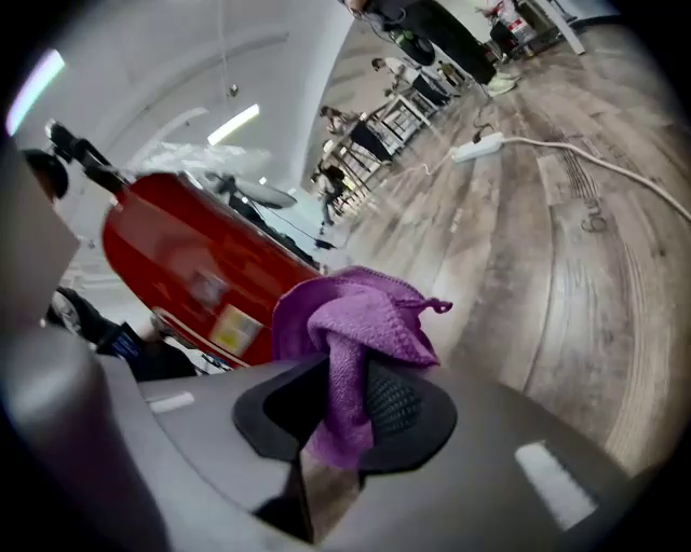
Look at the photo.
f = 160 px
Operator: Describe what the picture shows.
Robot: A tilted fisheye view shows a black-tipped gripper holding a purple cloth near a large, shiny red object, with a wood-look floor, a white power strip, tables and people in the background.
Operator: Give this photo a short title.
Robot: Gripper holding a purple cloth
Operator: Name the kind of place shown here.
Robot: A large indoor workspace
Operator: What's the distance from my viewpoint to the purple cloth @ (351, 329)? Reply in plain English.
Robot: 8.8 cm.
